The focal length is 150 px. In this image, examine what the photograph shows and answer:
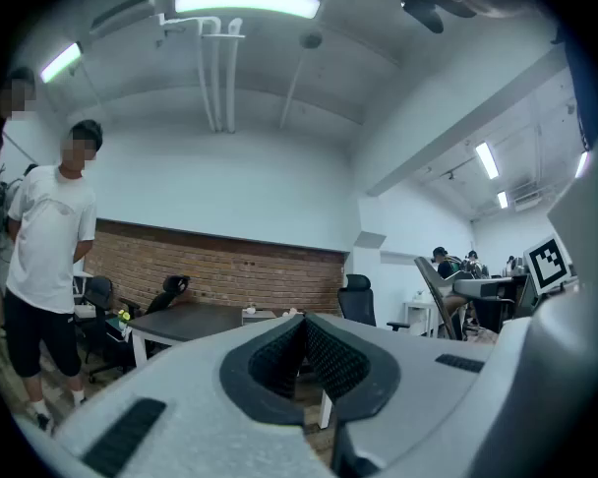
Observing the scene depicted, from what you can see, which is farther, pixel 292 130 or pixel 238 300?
pixel 292 130

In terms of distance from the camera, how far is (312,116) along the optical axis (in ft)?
5.374

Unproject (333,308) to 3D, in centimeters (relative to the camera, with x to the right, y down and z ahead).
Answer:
(39.5, 78.4, 156.8)

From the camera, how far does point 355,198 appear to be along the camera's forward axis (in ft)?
5.384

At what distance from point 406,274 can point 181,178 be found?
3240mm

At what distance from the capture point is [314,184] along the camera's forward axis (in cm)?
170.9

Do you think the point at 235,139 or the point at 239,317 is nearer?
the point at 239,317

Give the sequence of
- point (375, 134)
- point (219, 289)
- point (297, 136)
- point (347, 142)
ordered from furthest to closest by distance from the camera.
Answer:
point (347, 142) → point (297, 136) → point (375, 134) → point (219, 289)

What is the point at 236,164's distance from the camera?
147.7 centimetres

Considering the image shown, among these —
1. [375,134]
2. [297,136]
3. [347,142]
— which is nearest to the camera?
[375,134]

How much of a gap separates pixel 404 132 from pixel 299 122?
1333 mm

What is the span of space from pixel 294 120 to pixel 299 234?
5.189ft

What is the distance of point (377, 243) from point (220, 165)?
1.978 m

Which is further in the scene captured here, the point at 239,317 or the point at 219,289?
the point at 219,289

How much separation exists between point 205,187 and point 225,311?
1200 millimetres

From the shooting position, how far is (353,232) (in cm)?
160.9

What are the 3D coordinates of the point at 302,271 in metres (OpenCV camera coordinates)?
(0.037, 0.353, 1.564)

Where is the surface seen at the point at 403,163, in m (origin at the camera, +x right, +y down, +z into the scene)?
(0.981, -0.710, 1.145)

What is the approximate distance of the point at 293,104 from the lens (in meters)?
1.482

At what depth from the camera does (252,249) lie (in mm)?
1464

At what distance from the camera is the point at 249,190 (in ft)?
4.777

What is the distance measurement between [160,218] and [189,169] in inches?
23.58

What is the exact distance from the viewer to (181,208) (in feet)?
3.972
